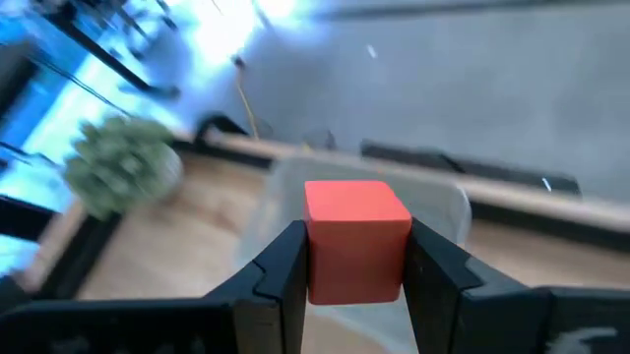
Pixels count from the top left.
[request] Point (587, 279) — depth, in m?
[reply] around 0.274 metres
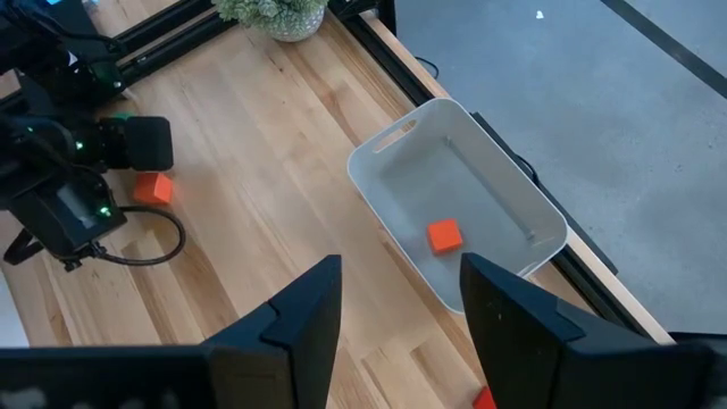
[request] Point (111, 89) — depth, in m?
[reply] around 0.507 metres
